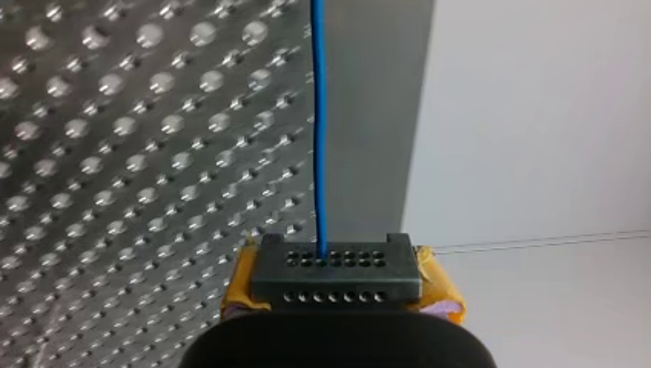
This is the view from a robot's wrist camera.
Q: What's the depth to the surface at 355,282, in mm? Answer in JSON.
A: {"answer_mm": 110}
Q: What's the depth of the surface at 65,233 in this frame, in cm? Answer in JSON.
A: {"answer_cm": 23.6}
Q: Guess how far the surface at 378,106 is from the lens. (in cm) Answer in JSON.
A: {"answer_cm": 21.0}
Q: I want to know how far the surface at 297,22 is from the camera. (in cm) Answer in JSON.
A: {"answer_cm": 18.2}
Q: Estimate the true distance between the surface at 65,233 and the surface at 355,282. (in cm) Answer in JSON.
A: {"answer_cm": 18.8}
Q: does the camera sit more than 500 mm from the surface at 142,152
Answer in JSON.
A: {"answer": false}
